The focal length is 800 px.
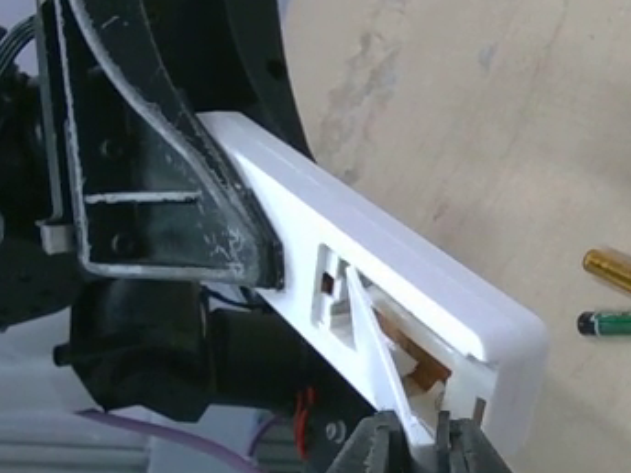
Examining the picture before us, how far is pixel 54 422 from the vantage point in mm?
783

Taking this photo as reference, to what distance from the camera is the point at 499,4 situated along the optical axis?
421 millimetres

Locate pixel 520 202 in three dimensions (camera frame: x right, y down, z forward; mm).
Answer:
(99, -16, 375)

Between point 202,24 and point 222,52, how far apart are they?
0.044ft

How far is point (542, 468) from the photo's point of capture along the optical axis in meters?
0.33

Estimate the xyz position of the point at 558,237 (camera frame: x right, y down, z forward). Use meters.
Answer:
(0.109, 0.000, 0.346)

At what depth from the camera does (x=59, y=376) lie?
456 mm

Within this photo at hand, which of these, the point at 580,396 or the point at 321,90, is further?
the point at 321,90

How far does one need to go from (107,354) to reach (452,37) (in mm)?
262

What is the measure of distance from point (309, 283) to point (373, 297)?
0.03 metres

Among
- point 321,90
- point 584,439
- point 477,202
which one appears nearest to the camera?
point 584,439

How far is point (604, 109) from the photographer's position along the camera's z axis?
0.33 m

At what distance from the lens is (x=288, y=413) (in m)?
0.53

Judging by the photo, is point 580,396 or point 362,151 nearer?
point 580,396

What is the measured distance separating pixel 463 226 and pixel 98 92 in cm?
21.7

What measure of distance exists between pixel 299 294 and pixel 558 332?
173 millimetres

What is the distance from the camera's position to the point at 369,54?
21.87 inches

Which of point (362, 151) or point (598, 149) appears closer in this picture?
point (598, 149)

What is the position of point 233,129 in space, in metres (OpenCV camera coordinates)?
(-0.023, -0.031, 0.242)

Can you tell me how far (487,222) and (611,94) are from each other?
9.4cm

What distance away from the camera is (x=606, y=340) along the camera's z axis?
0.31 m

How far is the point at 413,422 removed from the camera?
0.442 feet

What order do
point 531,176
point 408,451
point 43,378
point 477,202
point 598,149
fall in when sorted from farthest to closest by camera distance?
point 43,378 > point 477,202 > point 531,176 > point 598,149 > point 408,451
